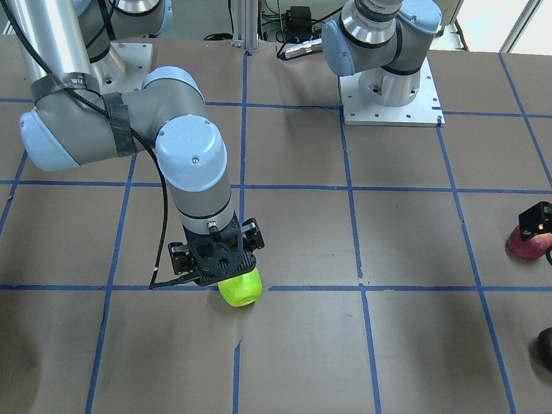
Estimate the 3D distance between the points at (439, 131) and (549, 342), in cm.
54.2
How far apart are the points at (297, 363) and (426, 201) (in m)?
0.463
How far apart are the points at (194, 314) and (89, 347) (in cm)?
19.2
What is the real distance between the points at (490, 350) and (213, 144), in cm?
65.7
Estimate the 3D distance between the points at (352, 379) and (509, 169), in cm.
63.0
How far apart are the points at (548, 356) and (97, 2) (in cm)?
110.4
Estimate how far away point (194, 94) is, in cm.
56.3
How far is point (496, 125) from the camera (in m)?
1.095
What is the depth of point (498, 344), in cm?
82.1
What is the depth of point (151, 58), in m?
1.148
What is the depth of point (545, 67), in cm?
121.5
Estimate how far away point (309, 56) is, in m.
1.174
